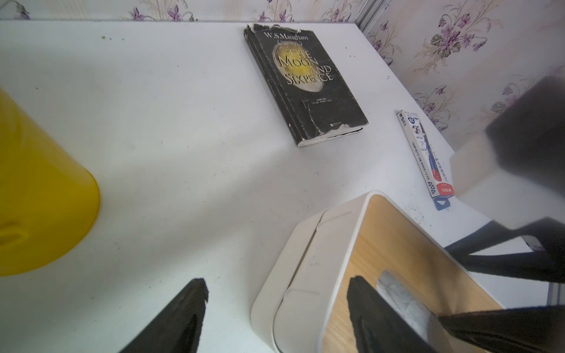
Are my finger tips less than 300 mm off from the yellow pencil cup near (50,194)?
Yep.
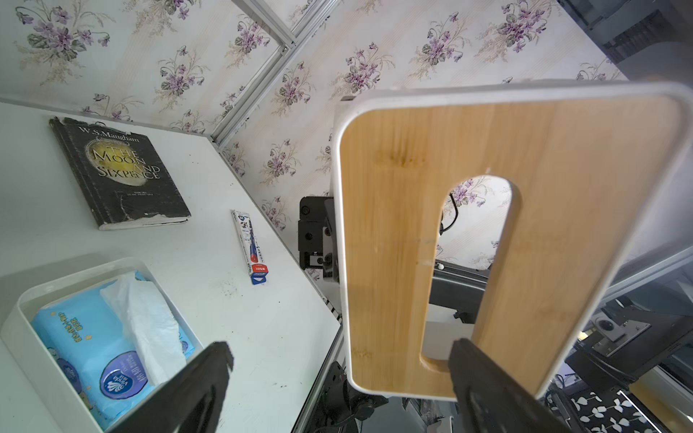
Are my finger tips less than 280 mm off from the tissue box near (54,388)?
Nope.
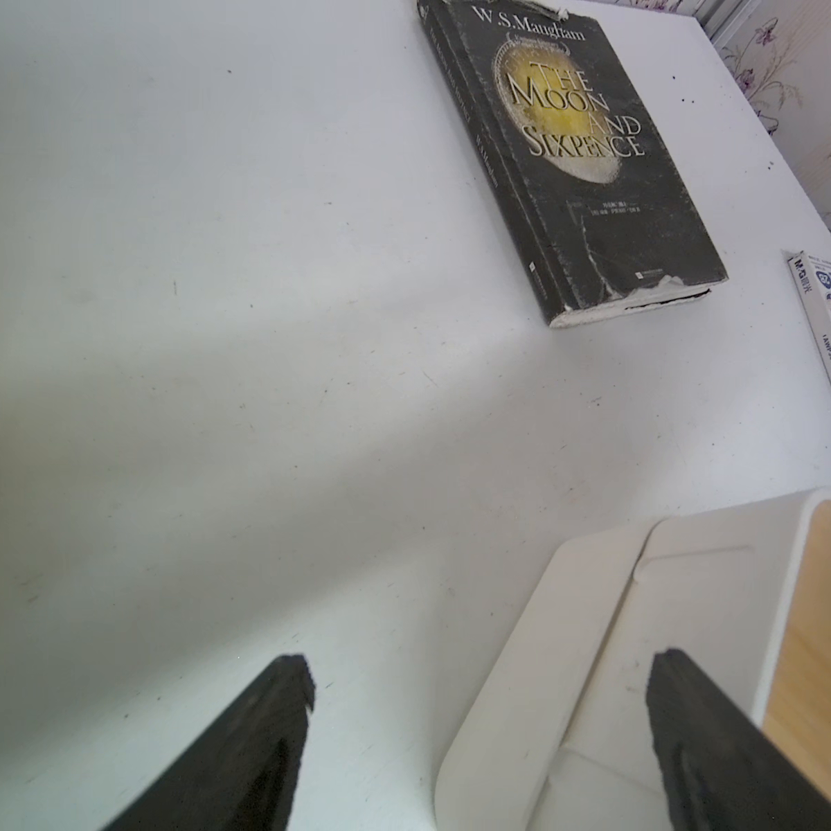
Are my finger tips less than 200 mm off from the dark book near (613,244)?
Nope.
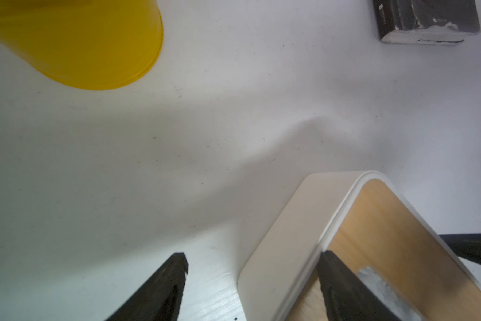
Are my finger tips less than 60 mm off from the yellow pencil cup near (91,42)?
Nope.
